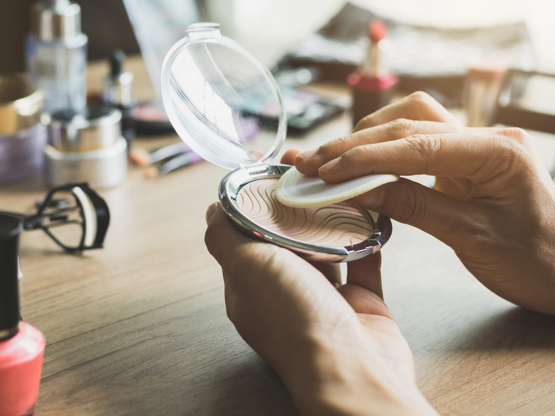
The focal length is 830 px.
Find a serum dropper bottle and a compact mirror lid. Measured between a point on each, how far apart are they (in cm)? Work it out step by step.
Serum dropper bottle: at (57, 48), depth: about 54.0 cm
Compact mirror lid: at (220, 98), depth: about 41.8 cm
Gap across the image: about 12.1 cm
Depth gap = 54.0 - 41.8 = 12.2 cm
Distance = sqrt(gap across the image^2 + depth gap^2) = sqrt(12.1^2 + 12.2^2) = 17.2 cm
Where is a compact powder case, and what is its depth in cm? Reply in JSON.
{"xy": [253, 180], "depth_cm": 39.3}
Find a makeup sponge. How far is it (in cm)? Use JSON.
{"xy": [323, 190], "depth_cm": 35.1}
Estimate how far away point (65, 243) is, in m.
0.420
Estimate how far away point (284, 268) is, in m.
0.321
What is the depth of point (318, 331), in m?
0.307
